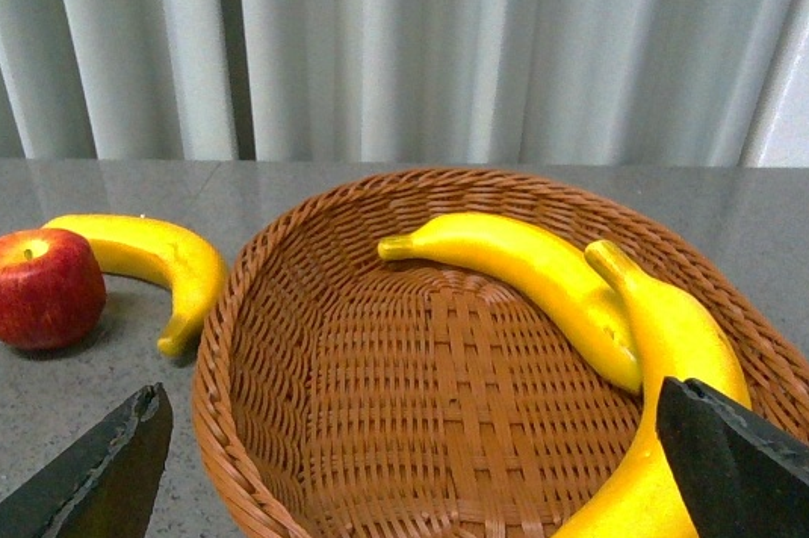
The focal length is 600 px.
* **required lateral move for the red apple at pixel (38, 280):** Left
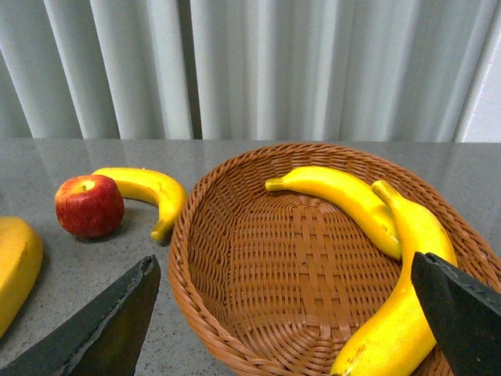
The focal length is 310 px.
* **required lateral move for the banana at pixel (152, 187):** Left
